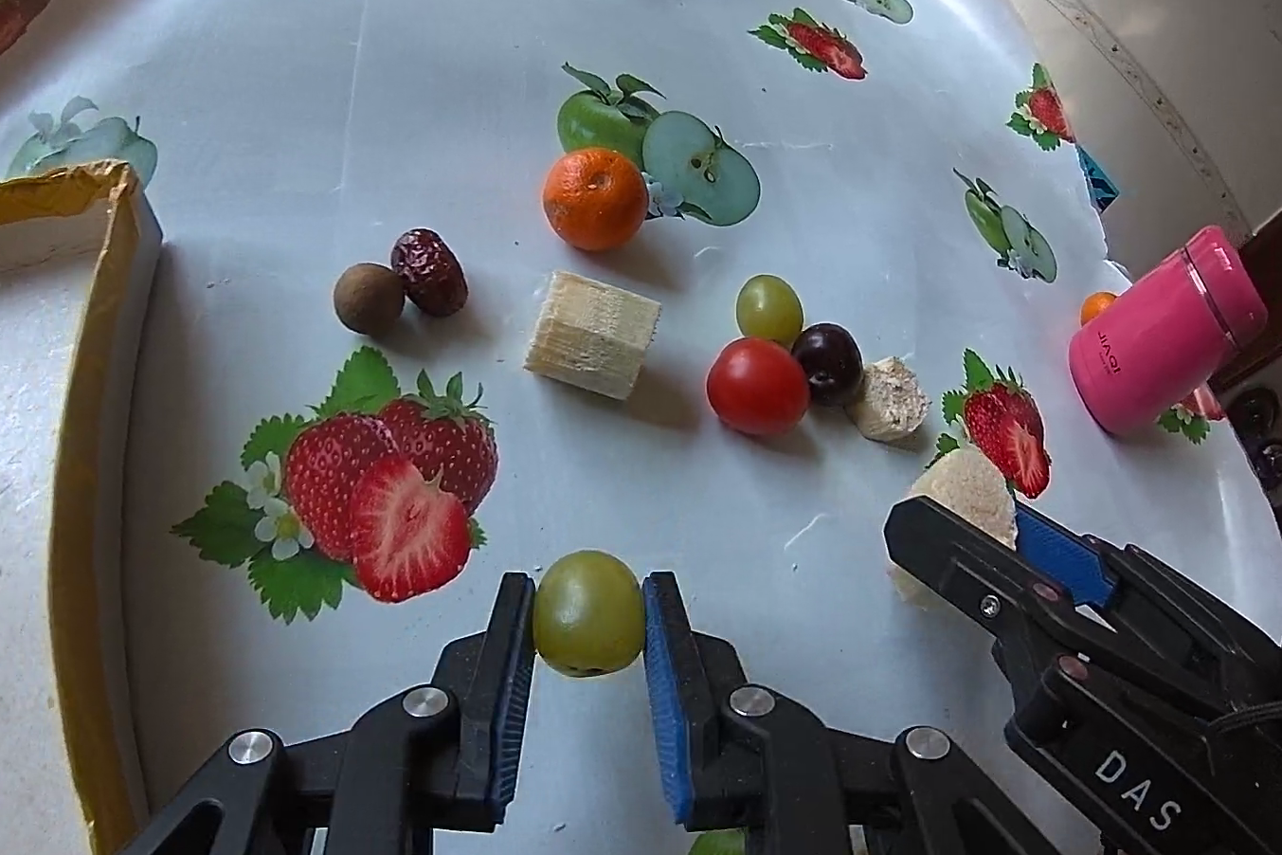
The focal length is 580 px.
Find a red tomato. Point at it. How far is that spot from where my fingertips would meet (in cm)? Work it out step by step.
Where the fingertips would meet: pixel (585, 591), depth ≈ 13.1 cm
Red tomato: pixel (759, 389), depth ≈ 16.8 cm
Forward = object depth − fingertip depth = 16.8 − 13.1 = 3.7 cm
Right of the fingertips ≈ 5.2 cm
Down from the fingertips ≈ -5.0 cm
Total distance = √(forward² + right² + down²) = √(3.7² + 5.2² + (-5.0)²) = 8.1 cm
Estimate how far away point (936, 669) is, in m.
0.16
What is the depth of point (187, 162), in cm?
16.3
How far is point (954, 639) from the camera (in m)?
0.17
